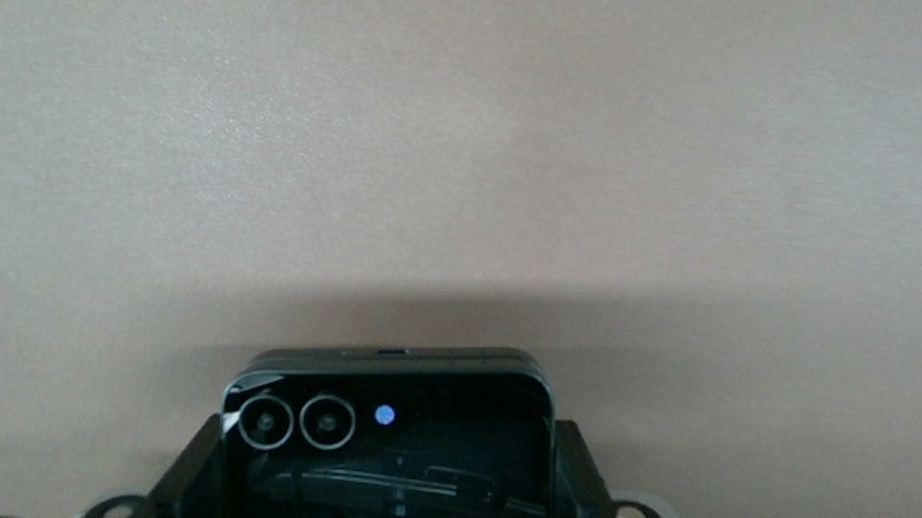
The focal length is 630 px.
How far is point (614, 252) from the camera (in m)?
0.19
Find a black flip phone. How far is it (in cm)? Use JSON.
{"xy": [383, 465], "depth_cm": 13.1}
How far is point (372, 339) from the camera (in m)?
0.18
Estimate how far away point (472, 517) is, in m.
0.13
